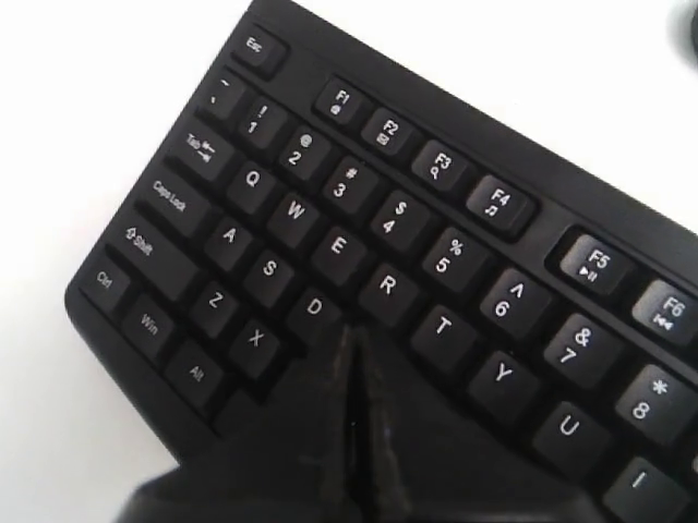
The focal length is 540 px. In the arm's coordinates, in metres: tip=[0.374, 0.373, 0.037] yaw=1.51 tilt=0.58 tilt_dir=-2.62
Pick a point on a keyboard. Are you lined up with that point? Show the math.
Keyboard: pixel (321, 187)
Going straight down, the gripper lands at: (390, 373)
Error right in the image ≈ -0.023 m
Error up in the image ≈ 0.055 m
Image right, in the arm's axes = (cos(yaw), sin(yaw)) = (cos(1.51), sin(1.51)) = (0.061, 0.998)
Image up, in the arm's axes = (-sin(yaw), cos(yaw)) = (-0.998, 0.061)
Move = error right × image right + error up × image up = -0.023 × (0.061, 0.998) + 0.055 × (-0.998, 0.061) = (-0.056, -0.020) m
Goal = tip + move = (0.374, 0.373) + (-0.056, -0.020) = (0.318, 0.353) m
Length of the move = √((-0.056)² + (-0.020)²) = 0.059 m
Lined up (within 0.02 m)? 0.059 ≥ 0.02, so no
